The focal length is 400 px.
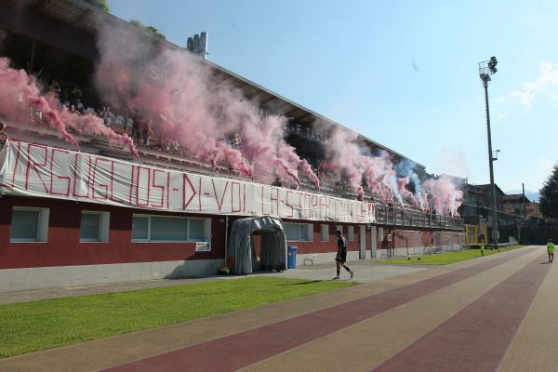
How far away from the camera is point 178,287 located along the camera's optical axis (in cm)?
1340

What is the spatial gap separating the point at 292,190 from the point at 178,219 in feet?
26.0

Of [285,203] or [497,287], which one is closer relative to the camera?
[497,287]

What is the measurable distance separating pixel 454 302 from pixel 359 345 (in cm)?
539

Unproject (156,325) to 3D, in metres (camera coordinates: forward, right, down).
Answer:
(7.89, -2.43, 2.78)

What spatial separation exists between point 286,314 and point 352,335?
2143 mm

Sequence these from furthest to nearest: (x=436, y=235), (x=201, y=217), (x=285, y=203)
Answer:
(x=436, y=235), (x=285, y=203), (x=201, y=217)

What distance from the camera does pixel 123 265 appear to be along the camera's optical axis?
14703mm

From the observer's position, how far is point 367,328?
7.77 m

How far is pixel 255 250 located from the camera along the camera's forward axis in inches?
799

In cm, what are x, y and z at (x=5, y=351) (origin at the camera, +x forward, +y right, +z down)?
(607, -418, 252)

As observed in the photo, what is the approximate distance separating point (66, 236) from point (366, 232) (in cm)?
2336

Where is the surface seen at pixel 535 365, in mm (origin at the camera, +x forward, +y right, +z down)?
(5566, 3589, 2521)

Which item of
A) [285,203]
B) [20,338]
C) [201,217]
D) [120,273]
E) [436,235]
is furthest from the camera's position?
[436,235]

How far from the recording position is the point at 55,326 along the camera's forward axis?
25.0 feet

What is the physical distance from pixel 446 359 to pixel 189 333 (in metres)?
4.41

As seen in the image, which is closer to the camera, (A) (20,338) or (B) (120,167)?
(A) (20,338)

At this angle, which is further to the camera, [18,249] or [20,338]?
[18,249]

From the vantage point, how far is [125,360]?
227 inches

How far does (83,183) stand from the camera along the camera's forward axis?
13523 millimetres

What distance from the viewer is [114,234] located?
14.6 m

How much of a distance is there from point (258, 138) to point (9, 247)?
20095mm

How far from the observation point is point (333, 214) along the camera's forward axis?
26531 mm
